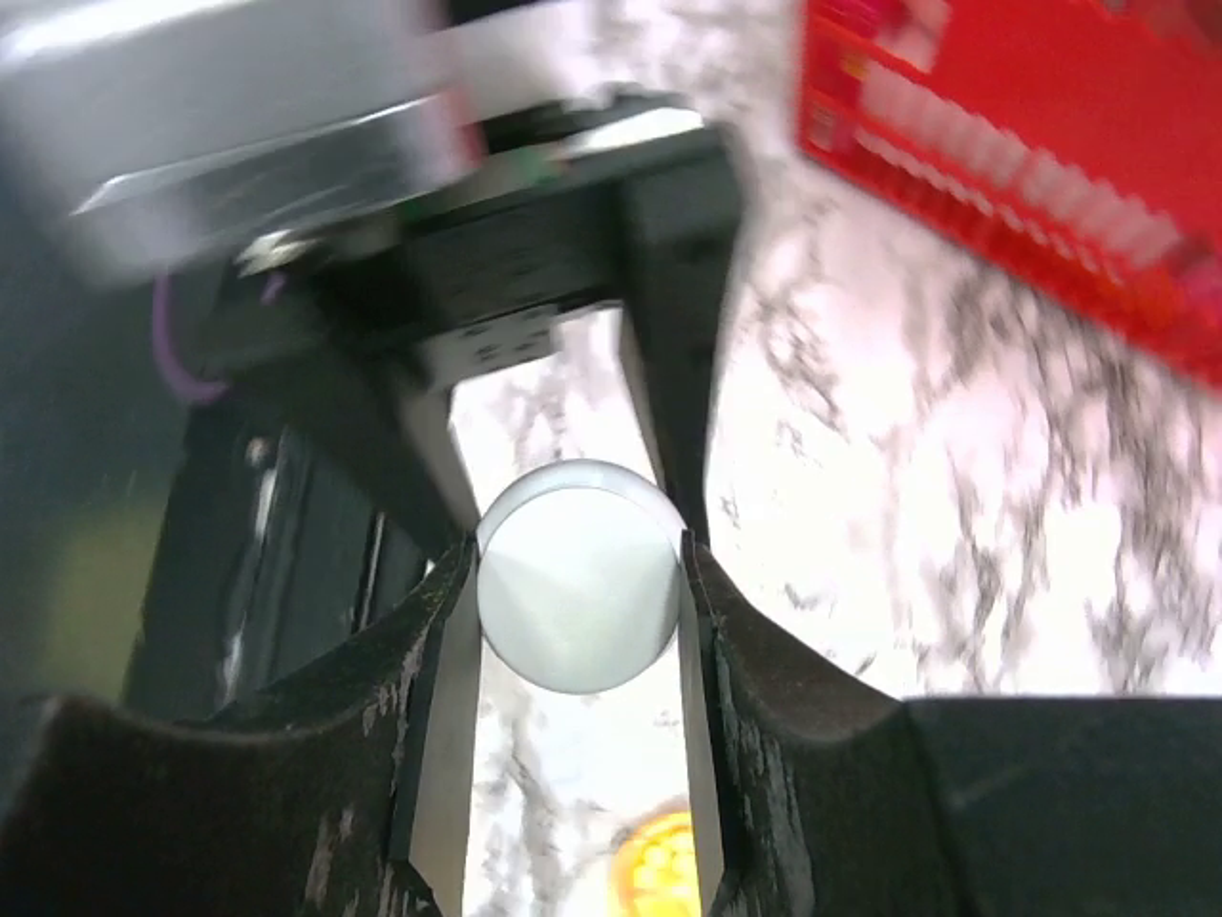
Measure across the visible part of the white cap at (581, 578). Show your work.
Real span ≈ 4.4 cm
Edge pixels: (581, 461), (581, 692)
Span in the image = 692 - 461 = 231 px
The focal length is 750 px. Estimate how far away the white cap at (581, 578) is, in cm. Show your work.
Depth = focal length × real span / span in the image = 750 × 4.4 / 231 = 14.3 cm
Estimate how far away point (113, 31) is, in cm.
6.4
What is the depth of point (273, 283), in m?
0.125
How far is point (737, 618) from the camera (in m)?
0.102
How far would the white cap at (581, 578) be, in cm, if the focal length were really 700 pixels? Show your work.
Depth = focal length × real span / span in the image = 700 × 4.4 / 231 = 13.3 cm
